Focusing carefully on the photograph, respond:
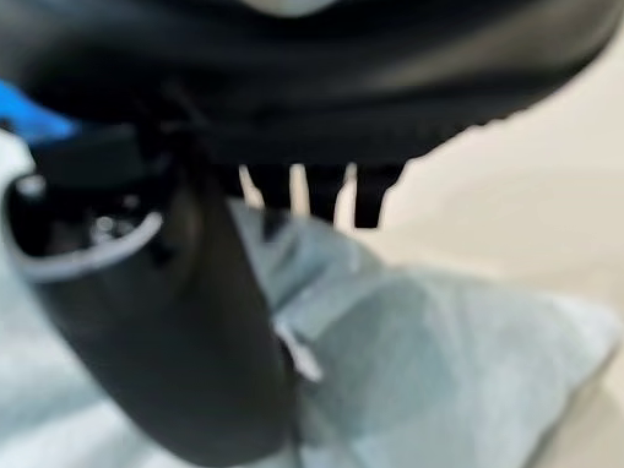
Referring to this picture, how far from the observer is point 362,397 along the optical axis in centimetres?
13.6

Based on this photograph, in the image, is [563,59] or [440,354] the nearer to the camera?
[563,59]

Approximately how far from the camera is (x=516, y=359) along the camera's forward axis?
12.8 cm

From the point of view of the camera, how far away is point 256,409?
0.09 m

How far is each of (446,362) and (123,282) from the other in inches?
4.59

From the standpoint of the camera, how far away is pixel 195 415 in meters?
0.08

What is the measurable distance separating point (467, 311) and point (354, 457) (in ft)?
0.22

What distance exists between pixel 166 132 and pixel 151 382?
4.9cm

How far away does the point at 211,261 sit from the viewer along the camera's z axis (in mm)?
72

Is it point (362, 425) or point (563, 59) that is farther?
point (362, 425)

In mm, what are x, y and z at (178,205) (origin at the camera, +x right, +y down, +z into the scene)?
(-23, -5, 65)

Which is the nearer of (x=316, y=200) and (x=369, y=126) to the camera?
(x=369, y=126)

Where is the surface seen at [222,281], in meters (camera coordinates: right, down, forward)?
(-0.018, 0.009, 0.075)

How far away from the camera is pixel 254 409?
90 mm

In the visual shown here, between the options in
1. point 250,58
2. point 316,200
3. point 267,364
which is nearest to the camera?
point 250,58

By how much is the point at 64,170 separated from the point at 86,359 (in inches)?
1.36

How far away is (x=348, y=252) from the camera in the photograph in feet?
0.49

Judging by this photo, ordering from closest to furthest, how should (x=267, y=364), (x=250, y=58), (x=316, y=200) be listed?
(x=250, y=58)
(x=267, y=364)
(x=316, y=200)

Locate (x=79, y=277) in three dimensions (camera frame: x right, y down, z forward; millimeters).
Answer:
(-36, 7, 57)

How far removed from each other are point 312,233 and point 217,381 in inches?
2.79

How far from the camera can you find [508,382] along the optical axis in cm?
12.7

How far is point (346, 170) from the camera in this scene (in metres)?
0.10

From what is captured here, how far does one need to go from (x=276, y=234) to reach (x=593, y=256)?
0.13 m
